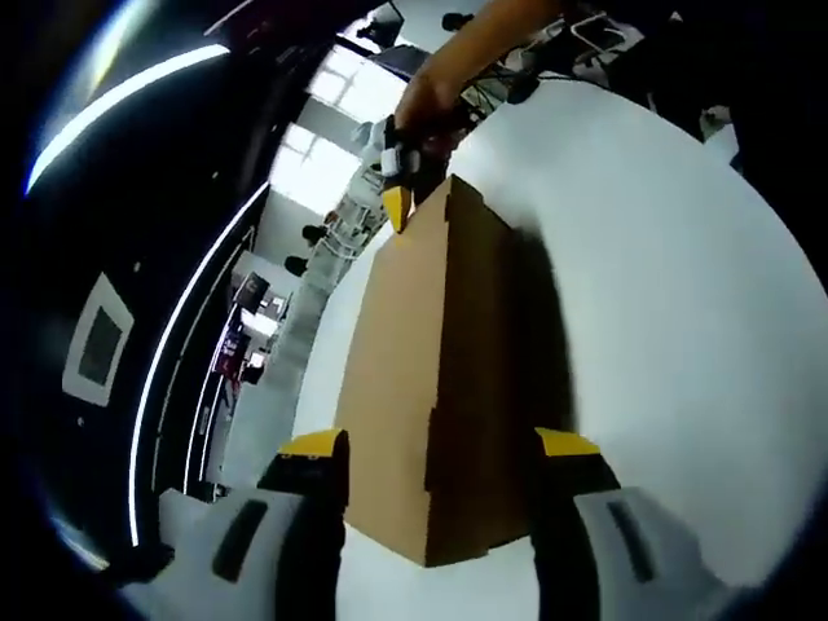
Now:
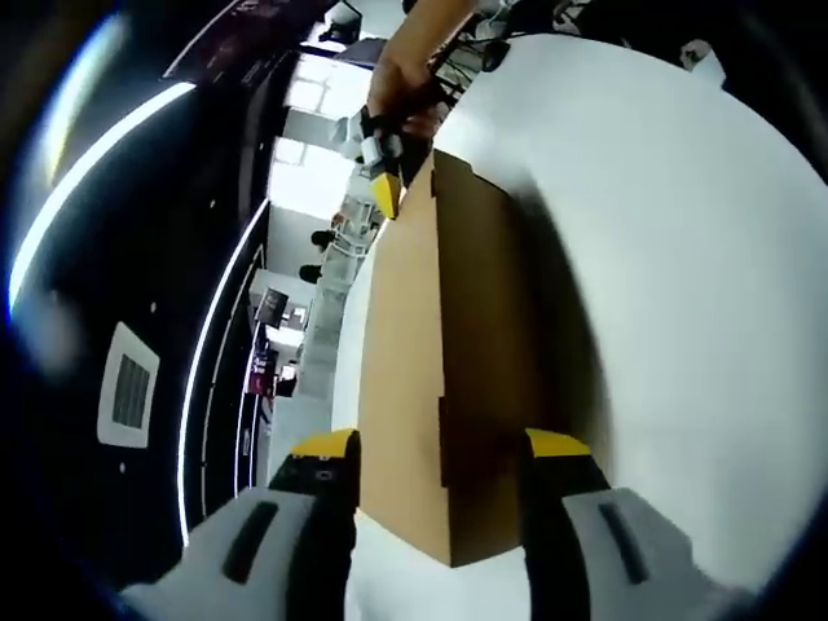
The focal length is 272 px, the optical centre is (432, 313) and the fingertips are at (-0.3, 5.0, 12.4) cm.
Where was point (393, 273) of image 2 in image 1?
[393, 286]
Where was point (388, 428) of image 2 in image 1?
[375, 430]
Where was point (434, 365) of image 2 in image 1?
[429, 378]
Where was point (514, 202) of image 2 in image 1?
[514, 236]
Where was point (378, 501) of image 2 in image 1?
[358, 500]
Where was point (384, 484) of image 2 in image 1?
[366, 484]
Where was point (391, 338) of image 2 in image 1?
[382, 349]
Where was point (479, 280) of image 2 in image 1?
[475, 308]
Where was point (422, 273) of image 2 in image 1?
[424, 294]
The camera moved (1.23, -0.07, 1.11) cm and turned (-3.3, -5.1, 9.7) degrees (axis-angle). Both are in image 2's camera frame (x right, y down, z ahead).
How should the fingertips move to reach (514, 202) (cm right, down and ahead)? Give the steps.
Same point in image 1: (514, 236)
Lens distortion: too large to triangulate
Depth ≈ 25.4 cm
Right of the camera ≈ 8.3 cm
Down from the camera ≈ -11.3 cm
From the fingertips = (right, down, depth) - fingertips = (8.3, -11.3, 25.4) - (-0.3, 5.0, 12.4) = (8.6, -16.3, 13.0) cm
If I closed now, would that point be between the fingertips? no
